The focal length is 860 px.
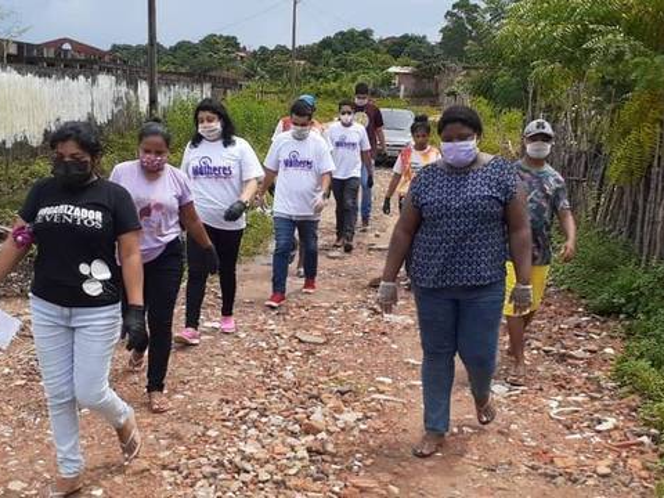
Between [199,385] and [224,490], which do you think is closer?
[224,490]

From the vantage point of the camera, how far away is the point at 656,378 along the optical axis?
17.6ft

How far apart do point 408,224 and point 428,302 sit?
399 mm

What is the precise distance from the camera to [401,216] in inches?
170

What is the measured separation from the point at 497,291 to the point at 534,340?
2665 mm

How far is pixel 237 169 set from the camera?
604 cm

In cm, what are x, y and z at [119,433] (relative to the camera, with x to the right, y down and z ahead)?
(-101, 88, 416)

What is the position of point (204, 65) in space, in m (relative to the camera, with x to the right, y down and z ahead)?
(-8.34, -11.96, 56.56)

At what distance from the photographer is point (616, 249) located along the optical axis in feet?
27.5

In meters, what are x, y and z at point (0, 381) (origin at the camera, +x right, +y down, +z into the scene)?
(-2.12, 0.85, 5.59)

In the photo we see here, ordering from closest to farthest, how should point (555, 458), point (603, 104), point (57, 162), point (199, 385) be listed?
point (57, 162) < point (555, 458) < point (199, 385) < point (603, 104)

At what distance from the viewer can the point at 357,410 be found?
16.8 feet

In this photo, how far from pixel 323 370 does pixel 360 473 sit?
1.65 metres

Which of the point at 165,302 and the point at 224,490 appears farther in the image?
the point at 165,302

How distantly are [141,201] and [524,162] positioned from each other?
2497 mm

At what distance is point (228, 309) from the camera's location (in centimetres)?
653

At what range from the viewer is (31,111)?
51.3 feet

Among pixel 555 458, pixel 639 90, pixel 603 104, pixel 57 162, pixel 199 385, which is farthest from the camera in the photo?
pixel 603 104

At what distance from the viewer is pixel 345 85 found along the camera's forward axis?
44.5 metres

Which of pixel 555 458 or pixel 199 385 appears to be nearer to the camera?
pixel 555 458

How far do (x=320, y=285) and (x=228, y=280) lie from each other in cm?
218

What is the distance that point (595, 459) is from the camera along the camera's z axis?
4.52m

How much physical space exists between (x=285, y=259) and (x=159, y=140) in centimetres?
269
